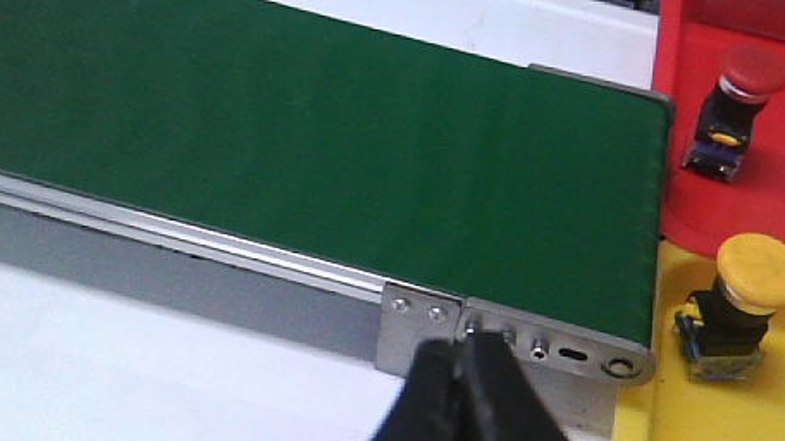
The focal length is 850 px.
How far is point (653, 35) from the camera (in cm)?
58.7
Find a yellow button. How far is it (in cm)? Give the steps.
Location: (761, 269)
Opposite edges: (742, 233), (779, 307)
Apparent size = sqrt((779 - 742)**2 + (307 - 233)**2) = 83 px
Real size ~ 3.6 cm
Distance from the camera = focal length * real size / apparent size = 850 * 3.6 / 83 = 36.9 cm
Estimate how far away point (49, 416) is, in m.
0.361
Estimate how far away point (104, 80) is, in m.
0.399
